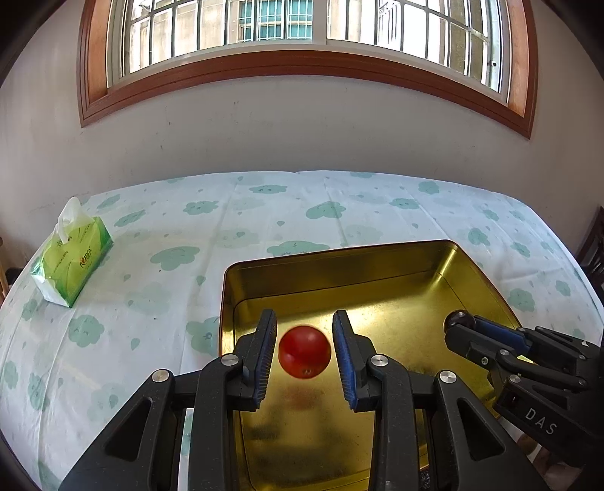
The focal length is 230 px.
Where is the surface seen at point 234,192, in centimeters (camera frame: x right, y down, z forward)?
(-12.4, -11.5, 39.6)

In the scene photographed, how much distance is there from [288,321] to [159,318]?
0.130m

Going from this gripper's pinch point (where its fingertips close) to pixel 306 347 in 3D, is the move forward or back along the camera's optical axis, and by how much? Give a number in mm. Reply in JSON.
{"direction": "back", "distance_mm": 31}

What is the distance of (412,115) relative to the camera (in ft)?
1.580

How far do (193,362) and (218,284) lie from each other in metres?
0.091

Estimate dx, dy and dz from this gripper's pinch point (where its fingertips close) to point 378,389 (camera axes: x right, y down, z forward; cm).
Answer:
(2.7, 1.2, -6.1)

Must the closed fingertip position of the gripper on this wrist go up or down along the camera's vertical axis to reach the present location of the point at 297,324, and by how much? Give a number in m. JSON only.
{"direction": "down", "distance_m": 0.025}

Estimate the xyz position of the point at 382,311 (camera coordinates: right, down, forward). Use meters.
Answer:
(0.077, 0.054, 0.211)

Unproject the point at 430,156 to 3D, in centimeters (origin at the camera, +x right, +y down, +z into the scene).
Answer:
(37.0, -28.7, 55.4)

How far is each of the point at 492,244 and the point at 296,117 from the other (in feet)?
1.669

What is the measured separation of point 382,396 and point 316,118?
1.911 ft

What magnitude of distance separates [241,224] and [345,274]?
175mm

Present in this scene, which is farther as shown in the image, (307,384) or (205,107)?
(205,107)

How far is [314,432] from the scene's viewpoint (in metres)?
0.128

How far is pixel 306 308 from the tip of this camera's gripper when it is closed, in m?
0.083

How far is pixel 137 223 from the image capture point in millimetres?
324

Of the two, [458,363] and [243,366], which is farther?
[458,363]

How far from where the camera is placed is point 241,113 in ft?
1.588

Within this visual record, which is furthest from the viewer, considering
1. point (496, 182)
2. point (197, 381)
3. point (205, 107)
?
point (496, 182)

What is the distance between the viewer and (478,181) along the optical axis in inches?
23.23

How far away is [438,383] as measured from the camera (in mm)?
64

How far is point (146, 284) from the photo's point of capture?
0.226 meters

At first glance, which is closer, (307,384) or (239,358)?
(239,358)

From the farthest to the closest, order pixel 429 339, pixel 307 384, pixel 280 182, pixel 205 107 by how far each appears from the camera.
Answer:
pixel 205 107, pixel 280 182, pixel 429 339, pixel 307 384

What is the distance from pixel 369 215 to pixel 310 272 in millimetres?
185

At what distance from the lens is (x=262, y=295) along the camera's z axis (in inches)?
8.43

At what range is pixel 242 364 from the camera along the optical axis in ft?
0.256
